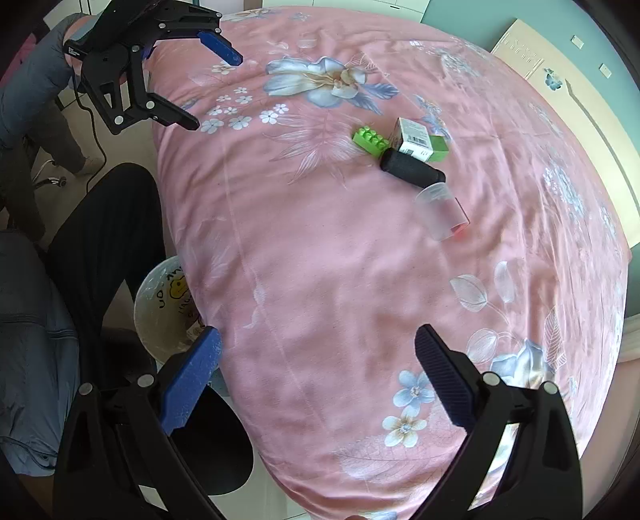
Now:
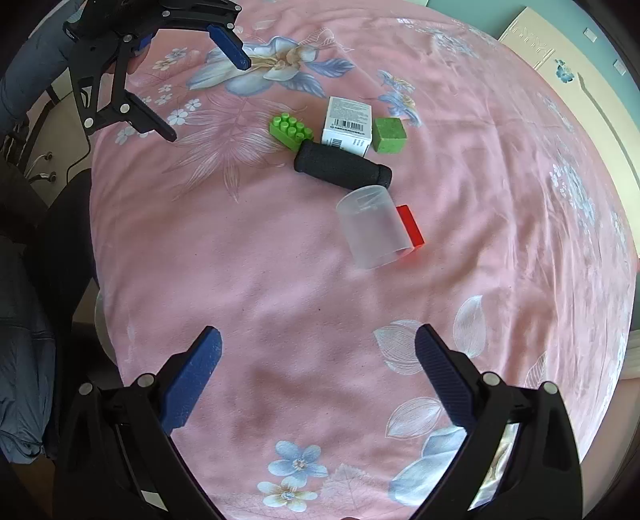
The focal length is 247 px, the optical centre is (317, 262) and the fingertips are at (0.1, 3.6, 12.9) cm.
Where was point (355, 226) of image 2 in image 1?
[431, 210]
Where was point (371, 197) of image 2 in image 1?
[439, 190]
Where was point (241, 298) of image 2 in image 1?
[361, 259]
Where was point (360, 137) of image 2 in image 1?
[426, 149]
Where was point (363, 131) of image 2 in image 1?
[426, 145]
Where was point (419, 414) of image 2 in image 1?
[484, 342]
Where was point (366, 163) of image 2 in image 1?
[429, 167]
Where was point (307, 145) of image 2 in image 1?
[394, 152]
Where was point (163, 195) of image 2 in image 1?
[276, 178]
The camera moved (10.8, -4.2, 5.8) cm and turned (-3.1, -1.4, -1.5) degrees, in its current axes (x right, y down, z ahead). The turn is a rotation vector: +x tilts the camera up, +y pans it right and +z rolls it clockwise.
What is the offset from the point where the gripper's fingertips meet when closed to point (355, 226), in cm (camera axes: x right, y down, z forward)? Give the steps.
In image 1: (431, 210)
Lens distortion: too large to triangulate
Estimated depth ≈ 19.4 cm
Right of the camera = (x − centre x) × depth ÷ focal length = (355 − 317) × 19.4 ÷ 247 = 3.0 cm
Down from the camera = (y − centre y) × depth ÷ focal length = (226 − 262) × 19.4 ÷ 247 = -2.8 cm
From the fingertips = (right, down, depth) − fingertips = (3.0, -2.8, 19.4) − (0.1, 3.6, 12.9) = (2.9, -6.4, 6.5) cm
Between the fingers? no
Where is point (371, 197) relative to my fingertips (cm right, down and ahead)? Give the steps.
In image 1: (439, 190)
Lens distortion: too large to triangulate
Estimated depth ≈ 18.5 cm
Right of the camera ≈ 4.3 cm
Down from the camera ≈ -5.1 cm
From the fingertips = (right, down, depth) − fingertips = (4.3, -5.1, 18.5) − (0.1, 3.6, 12.9) = (4.2, -8.7, 5.6) cm
Between the fingers? no
